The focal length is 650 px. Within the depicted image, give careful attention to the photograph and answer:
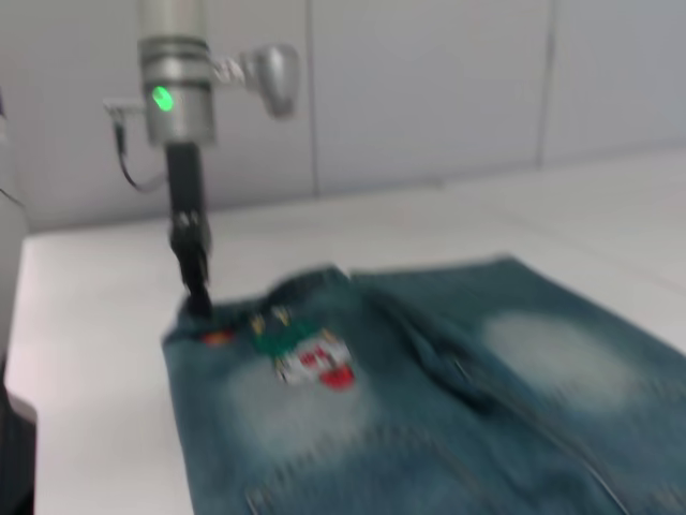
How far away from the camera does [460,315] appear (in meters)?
0.59

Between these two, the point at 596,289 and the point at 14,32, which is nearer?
the point at 596,289

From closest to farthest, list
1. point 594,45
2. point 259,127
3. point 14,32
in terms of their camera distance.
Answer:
point 14,32
point 259,127
point 594,45

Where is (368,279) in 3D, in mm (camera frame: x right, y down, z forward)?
(19, 20, 677)

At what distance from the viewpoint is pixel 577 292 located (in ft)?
2.08

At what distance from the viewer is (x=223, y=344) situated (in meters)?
0.56

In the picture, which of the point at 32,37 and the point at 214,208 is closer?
the point at 32,37

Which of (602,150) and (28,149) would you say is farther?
(602,150)

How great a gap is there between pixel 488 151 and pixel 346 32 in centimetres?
31.0

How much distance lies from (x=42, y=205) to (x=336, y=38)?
45.1 centimetres

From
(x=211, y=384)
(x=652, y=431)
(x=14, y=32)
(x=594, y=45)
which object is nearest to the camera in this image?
(x=652, y=431)

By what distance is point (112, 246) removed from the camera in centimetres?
82.0

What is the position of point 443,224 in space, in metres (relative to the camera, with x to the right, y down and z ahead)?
(0.121, -0.046, 0.842)

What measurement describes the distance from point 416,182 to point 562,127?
277 millimetres

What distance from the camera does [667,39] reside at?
1.11m

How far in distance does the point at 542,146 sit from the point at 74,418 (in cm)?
86.7

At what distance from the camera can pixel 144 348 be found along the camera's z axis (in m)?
0.57

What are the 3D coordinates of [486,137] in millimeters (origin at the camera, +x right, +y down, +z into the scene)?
(220, -197, 1050)

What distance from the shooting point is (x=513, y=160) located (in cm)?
108.7

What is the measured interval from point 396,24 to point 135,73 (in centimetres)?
36.4

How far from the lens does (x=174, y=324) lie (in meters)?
0.61

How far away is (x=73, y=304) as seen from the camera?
26.19 inches

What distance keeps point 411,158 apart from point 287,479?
0.70 m
